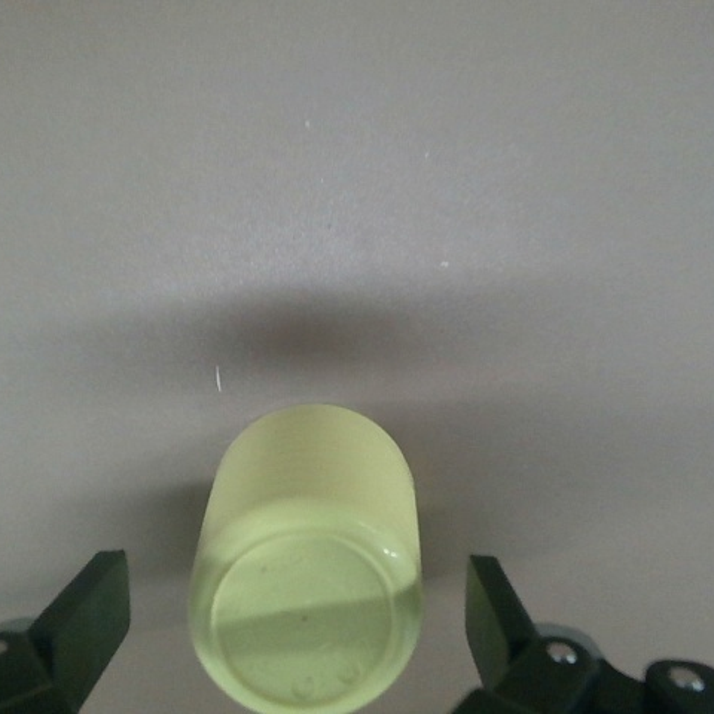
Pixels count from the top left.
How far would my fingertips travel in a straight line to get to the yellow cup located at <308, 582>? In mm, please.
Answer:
about 33 mm
